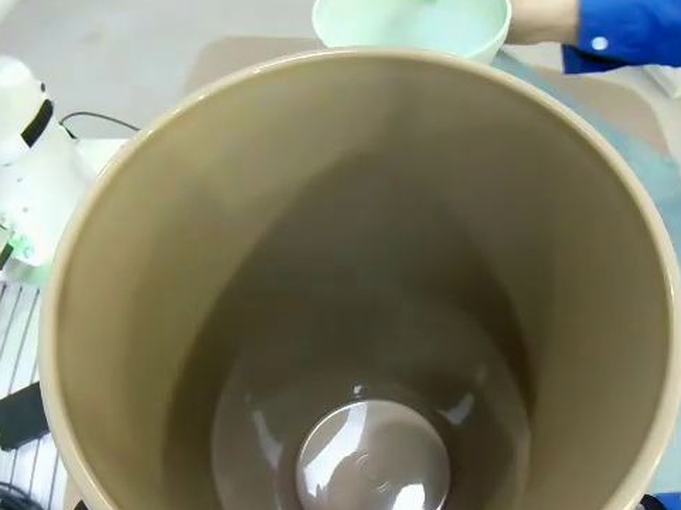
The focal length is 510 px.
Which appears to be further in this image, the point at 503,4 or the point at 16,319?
the point at 16,319

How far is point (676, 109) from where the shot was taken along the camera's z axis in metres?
1.86

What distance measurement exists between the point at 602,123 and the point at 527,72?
11.4 centimetres

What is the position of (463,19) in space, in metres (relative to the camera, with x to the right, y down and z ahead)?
(0.074, -0.145, 0.286)

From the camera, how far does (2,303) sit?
57.1 centimetres

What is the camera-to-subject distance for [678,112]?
6.074 feet

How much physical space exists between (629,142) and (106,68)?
6.313 feet

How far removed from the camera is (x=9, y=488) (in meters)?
0.46

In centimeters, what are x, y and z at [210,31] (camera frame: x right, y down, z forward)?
(-54.0, -91.8, 193.5)

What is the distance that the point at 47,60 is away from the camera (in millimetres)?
1876

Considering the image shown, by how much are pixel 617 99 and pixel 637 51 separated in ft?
0.55

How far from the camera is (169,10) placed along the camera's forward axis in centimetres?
201.5

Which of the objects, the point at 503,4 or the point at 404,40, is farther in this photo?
the point at 404,40

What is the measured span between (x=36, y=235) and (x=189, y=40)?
1.61 metres

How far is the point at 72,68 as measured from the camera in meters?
1.84

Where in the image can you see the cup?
[371, 337]

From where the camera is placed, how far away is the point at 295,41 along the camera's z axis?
60.4cm
